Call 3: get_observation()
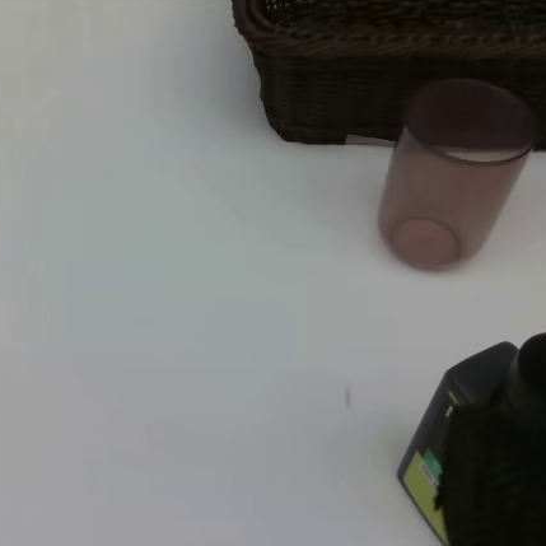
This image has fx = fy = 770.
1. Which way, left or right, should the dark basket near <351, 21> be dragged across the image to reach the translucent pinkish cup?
right
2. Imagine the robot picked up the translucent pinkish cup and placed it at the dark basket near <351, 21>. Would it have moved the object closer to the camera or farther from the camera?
farther
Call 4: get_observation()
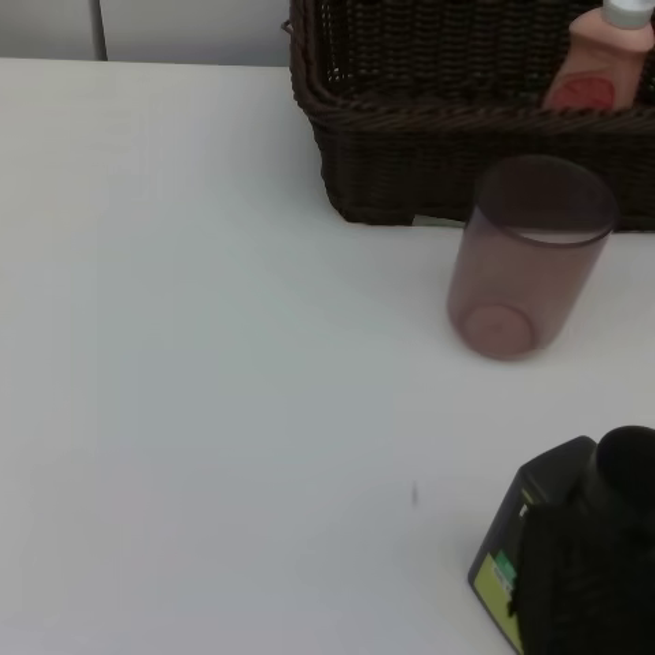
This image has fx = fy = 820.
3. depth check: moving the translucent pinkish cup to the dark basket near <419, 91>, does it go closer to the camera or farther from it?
farther
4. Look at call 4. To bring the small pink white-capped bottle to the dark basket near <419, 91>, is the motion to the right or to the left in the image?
left
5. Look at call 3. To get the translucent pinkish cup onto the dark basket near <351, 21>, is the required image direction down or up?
up
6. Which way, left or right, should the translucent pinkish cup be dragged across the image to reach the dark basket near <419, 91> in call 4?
left
